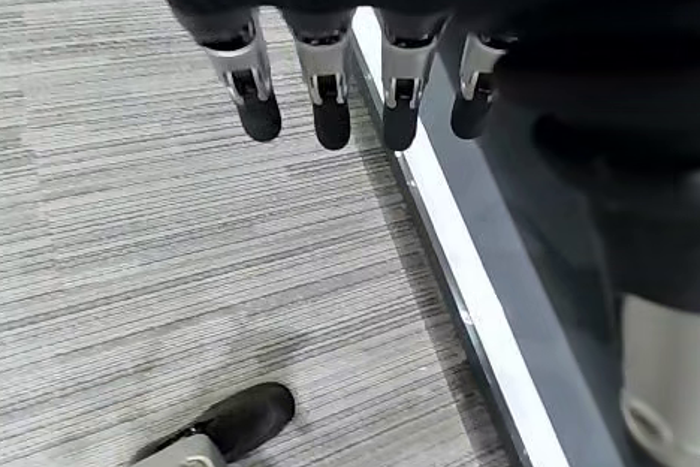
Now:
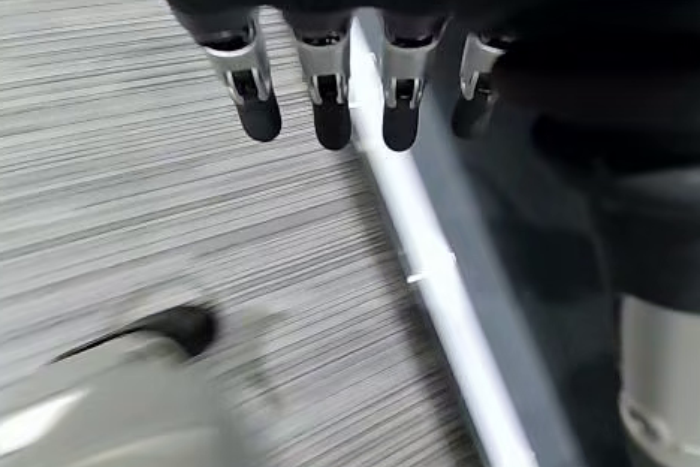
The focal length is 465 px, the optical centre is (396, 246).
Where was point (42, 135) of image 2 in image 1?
[109, 194]
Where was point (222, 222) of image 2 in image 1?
[276, 280]
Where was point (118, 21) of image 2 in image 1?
[186, 84]
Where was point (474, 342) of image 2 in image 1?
[543, 421]
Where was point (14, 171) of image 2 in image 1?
[81, 229]
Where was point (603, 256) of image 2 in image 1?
on the gripper
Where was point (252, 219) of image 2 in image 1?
[305, 277]
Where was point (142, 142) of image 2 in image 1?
[203, 201]
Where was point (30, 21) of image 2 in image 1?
[105, 86]
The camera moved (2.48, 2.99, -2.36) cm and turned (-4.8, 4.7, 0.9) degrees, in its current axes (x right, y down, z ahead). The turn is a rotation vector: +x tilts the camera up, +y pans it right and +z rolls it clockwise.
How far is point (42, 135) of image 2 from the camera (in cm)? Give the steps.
In image 1: (109, 194)
Lens distortion: small
Corrected for the turn = (109, 194) rotated by (4.8, -4.7, -0.9) degrees = (48, 155)
Disparity in y = 155 - 135 = 20 px
Pixels from centre = 155 - 246 = -91 px
Depth = (focal length · move down - pixels from centre · move ahead) / disparity = (465 · 2.99 - (-91) · (-2.36)) / 20 = (1390.35 - 214.76) / 20 = 1175.59 / 20 = 58.8 cm
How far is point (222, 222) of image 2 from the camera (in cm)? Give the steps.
In image 1: (276, 280)
Lens distortion: small
Corrected for the turn = (276, 280) rotated by (4.8, -4.7, -0.9) degrees = (235, 244)
Disparity in y = 244 - 222 = 22 px
Pixels from centre = 244 - 246 = -2 px
Depth = (focal length · move down - pixels from centre · move ahead) / disparity = (465 · 2.99 - (-2) · (-2.36)) / 22 = (1390.35 - 4.72) / 22 = 1385.63 / 22 = 63.0 cm
